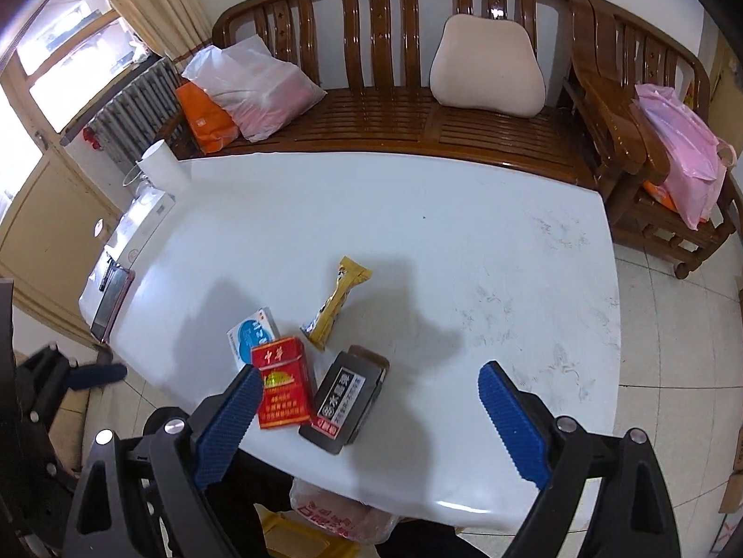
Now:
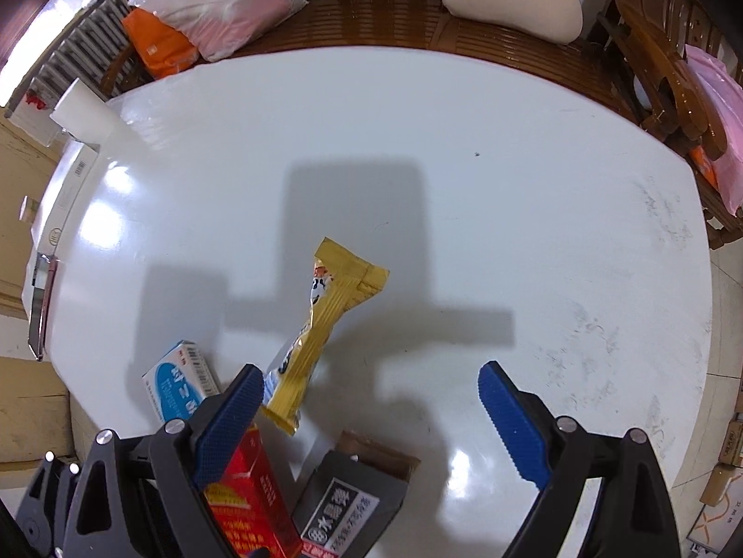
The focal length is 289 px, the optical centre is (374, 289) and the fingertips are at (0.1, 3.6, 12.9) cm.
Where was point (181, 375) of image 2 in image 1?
[259, 325]
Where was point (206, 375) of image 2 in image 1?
[274, 324]
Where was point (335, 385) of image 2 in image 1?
[347, 327]
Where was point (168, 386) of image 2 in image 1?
[248, 333]
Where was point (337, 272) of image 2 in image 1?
[350, 270]
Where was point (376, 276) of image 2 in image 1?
[367, 272]
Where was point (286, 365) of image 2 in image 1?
[323, 309]
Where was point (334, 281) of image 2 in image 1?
[348, 273]
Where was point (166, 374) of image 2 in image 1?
[248, 326]
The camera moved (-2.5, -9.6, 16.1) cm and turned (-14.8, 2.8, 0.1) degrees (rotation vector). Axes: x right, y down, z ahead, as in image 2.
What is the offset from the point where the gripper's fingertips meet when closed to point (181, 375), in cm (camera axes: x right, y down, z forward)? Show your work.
Match in image 1: (259, 325)
Lens distortion: too large to triangulate
Depth by eye ~ 15.2 cm
Right of the camera ~ -12.6 cm
Down from the camera ~ 5.6 cm
Offset = (right, down, depth) - fingertips = (-12.6, 5.6, 15.2) - (0.1, 3.6, 12.9) = (-12.7, 2.0, 2.3) cm
Would the fingertips close on that exact spot? no
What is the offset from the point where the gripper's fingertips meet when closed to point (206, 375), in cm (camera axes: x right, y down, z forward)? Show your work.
Match in image 1: (274, 324)
Lens distortion: too large to triangulate
Depth by eye ~ 16.2 cm
Right of the camera ~ -11.1 cm
Down from the camera ~ 5.7 cm
Offset = (right, down, depth) - fingertips = (-11.1, 5.7, 16.2) - (0.1, 3.6, 12.9) = (-11.2, 2.1, 3.3) cm
Would the fingertips close on that exact spot? no
